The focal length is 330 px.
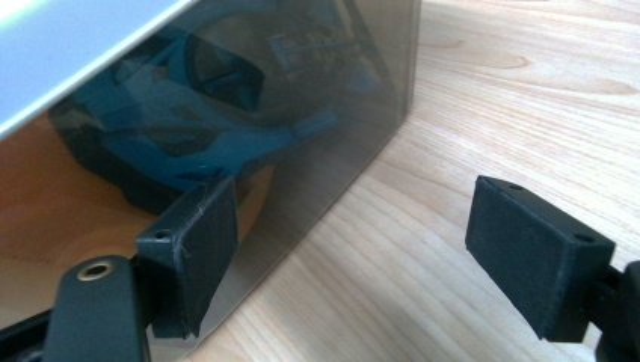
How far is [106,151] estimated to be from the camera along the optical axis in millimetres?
83

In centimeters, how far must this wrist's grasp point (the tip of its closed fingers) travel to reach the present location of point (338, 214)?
5.4

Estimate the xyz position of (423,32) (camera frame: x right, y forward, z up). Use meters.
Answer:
(0.073, 0.228, 0.104)

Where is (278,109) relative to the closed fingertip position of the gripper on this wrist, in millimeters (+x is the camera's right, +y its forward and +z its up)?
(-23, 2, 31)

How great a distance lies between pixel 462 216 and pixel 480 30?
0.14m

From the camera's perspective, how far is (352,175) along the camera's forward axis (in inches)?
6.66

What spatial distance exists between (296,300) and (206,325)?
0.131ft

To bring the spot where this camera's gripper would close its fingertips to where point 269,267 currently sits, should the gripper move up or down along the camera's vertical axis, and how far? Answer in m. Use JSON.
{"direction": "down", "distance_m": 0.034}

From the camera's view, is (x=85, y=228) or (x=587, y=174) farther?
(x=587, y=174)

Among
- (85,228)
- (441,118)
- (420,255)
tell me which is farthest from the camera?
(441,118)

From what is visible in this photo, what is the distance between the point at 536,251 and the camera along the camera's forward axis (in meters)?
0.07

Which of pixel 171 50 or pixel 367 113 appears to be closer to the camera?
pixel 171 50

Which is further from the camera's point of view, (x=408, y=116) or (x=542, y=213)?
(x=408, y=116)

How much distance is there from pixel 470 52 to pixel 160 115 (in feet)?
0.65

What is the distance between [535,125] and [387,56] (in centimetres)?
8.5

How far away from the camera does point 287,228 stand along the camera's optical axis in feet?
0.49

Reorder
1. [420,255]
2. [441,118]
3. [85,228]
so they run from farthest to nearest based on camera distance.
[441,118], [420,255], [85,228]

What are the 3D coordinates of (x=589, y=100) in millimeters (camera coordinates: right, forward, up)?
(136, 164, 40)

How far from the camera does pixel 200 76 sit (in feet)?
0.25

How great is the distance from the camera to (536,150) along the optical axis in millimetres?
156

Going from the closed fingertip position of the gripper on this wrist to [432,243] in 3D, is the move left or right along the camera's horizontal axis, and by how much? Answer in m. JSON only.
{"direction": "right", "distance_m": 0.041}

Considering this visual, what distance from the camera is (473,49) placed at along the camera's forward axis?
20.6cm

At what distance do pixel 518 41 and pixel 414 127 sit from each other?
90 mm

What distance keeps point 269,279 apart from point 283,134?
73 millimetres

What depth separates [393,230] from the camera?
0.15 meters

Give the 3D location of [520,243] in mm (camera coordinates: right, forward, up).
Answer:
(48, 78, -15)

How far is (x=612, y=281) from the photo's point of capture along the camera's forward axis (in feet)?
0.21
